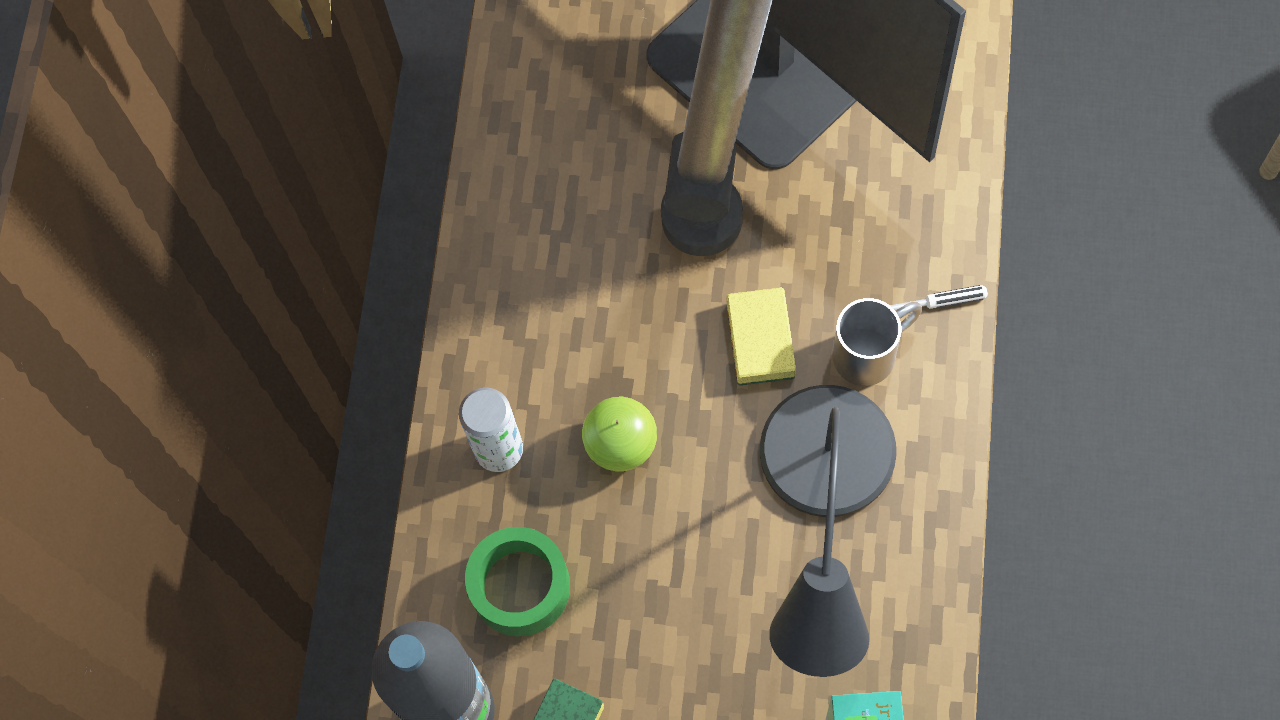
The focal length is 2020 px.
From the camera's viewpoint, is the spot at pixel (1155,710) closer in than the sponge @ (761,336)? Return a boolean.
False
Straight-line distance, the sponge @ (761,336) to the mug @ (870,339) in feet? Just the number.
0.4
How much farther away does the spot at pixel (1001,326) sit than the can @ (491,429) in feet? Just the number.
3.5
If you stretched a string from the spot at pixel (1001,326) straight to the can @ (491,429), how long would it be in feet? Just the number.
4.2
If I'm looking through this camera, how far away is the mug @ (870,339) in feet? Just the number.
7.2
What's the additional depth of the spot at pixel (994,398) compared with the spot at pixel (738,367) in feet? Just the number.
3.0
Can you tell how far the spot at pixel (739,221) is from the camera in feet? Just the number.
7.3
